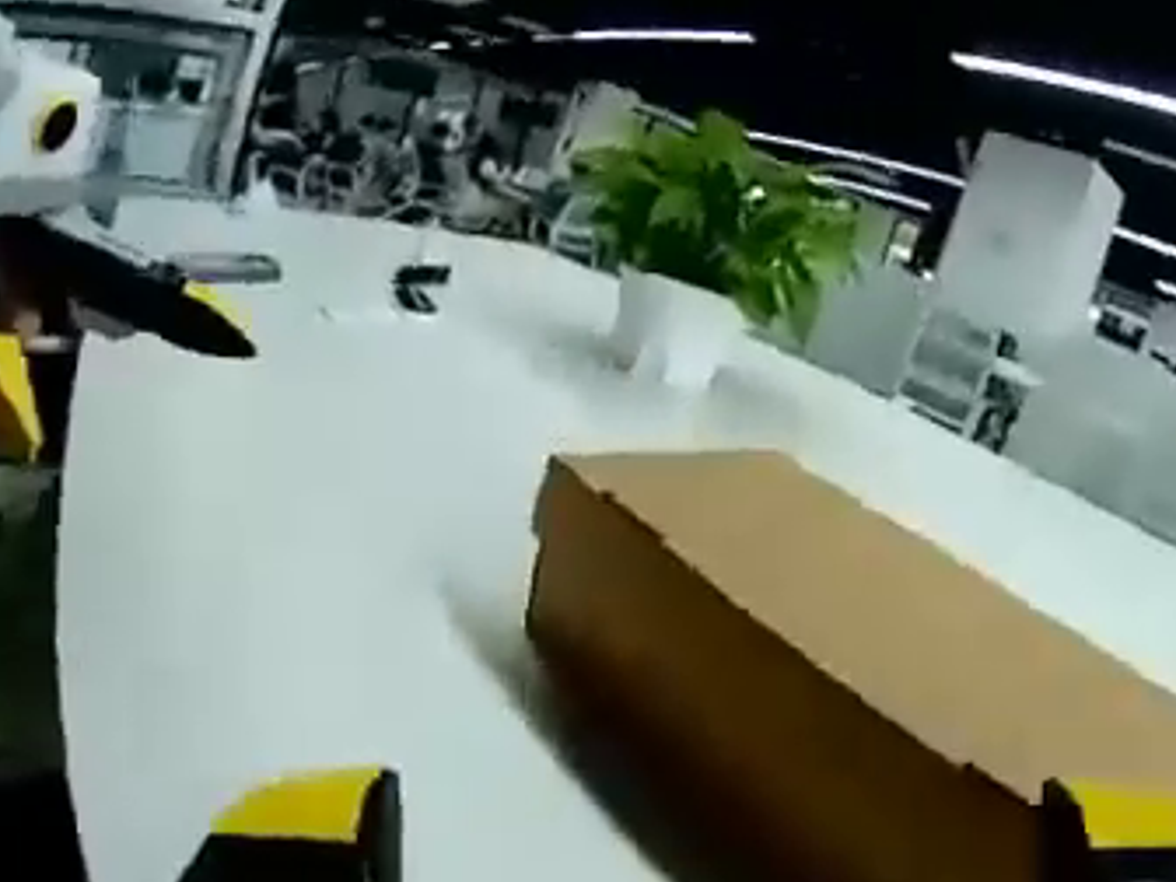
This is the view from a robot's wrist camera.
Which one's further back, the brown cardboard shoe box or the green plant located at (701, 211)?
green plant
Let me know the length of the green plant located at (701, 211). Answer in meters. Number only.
0.346
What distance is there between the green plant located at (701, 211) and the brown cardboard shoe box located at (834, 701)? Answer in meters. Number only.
0.666
